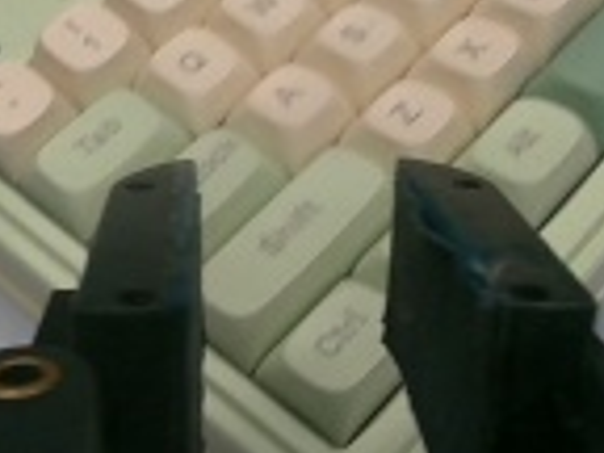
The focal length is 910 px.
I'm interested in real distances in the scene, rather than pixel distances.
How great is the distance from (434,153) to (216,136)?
37mm

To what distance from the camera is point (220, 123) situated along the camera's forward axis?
167mm

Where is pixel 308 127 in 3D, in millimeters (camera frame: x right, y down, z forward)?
(1, -17, 159)

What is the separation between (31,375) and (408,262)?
4.6 cm

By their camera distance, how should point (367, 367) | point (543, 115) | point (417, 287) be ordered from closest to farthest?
point (417, 287), point (367, 367), point (543, 115)

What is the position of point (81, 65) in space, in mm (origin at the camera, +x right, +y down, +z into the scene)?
(-40, -29, 166)

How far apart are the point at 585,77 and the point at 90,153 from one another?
0.09m

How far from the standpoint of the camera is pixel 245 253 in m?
0.14

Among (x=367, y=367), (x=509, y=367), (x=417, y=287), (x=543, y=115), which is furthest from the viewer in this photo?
(x=543, y=115)

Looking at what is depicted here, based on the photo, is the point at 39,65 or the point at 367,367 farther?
the point at 39,65

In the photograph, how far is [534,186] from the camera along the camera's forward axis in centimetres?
15.0

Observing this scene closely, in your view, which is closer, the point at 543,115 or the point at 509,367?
the point at 509,367

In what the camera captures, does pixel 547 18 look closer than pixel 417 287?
No

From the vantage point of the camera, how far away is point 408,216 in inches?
4.12

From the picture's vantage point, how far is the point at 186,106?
165 millimetres

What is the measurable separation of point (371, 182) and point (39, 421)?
3.53 inches

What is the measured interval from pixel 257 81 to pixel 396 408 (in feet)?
0.22

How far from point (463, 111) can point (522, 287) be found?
0.08 meters

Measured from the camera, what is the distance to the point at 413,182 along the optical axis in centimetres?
10.8

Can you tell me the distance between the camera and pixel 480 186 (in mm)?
107

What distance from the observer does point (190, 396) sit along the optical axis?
3.21 inches

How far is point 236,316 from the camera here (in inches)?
5.43

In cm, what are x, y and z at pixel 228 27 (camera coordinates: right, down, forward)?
(-1.4, -3.7, 17.4)
